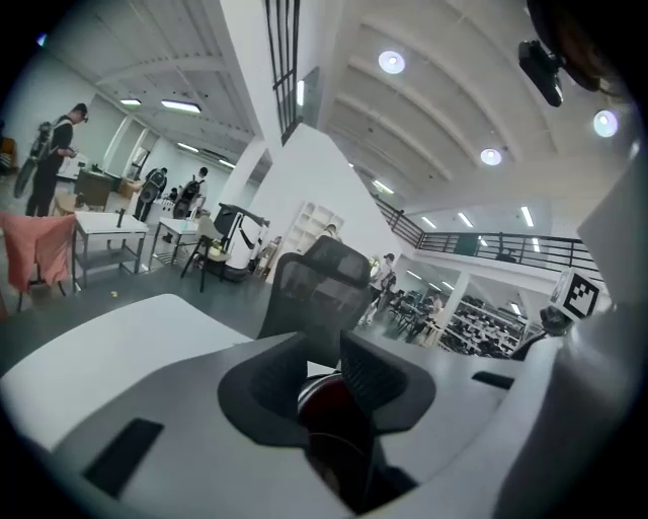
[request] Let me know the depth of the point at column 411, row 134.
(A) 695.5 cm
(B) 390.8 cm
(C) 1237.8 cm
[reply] B
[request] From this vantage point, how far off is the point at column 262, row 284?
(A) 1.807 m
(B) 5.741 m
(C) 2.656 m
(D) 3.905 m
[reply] C
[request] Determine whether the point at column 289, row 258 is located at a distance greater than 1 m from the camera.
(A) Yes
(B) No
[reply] B
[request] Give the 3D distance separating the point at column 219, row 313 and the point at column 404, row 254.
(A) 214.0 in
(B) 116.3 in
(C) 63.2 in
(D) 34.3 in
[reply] A
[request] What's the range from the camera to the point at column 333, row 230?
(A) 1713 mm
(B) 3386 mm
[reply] B
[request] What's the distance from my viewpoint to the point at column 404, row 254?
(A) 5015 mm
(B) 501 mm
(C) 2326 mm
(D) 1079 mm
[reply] A
